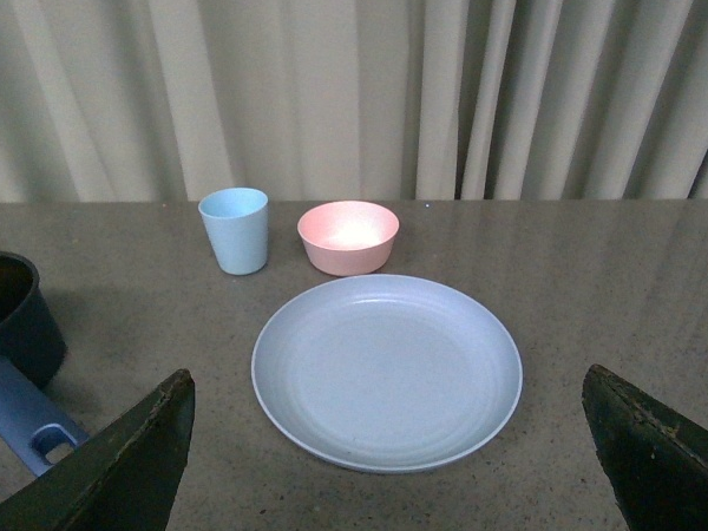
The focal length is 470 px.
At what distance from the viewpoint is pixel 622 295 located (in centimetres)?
50.6

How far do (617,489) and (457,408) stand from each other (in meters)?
0.294

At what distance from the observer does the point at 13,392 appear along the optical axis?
0.280 metres

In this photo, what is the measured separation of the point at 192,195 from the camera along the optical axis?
28.10 inches

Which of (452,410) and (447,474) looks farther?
(452,410)

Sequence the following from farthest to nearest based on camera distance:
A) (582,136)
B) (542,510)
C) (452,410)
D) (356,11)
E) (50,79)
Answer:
(582,136) → (50,79) → (356,11) → (452,410) → (542,510)

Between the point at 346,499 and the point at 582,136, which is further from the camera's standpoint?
the point at 582,136

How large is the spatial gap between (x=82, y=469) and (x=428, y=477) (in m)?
0.300

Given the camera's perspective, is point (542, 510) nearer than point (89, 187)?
Yes

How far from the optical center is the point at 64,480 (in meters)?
0.066

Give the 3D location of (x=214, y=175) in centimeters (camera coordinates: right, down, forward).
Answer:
(-20.5, -13.2, 68.7)

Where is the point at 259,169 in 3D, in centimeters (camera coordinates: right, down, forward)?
(-14.4, -14.6, 71.6)

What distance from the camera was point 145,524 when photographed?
78 millimetres

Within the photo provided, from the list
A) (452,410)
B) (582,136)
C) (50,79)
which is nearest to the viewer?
(452,410)

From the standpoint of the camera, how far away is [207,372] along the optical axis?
415mm

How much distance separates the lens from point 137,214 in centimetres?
67.8

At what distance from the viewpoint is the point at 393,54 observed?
61.7cm

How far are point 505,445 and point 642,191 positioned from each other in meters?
0.553

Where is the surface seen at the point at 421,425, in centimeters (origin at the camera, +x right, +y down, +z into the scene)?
(5.2, 12.3, 35.9)

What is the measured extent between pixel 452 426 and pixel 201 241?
40.4 centimetres

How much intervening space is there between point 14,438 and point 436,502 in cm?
25.7

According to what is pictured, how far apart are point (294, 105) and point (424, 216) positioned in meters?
0.236

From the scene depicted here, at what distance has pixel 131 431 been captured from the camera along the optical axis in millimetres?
76
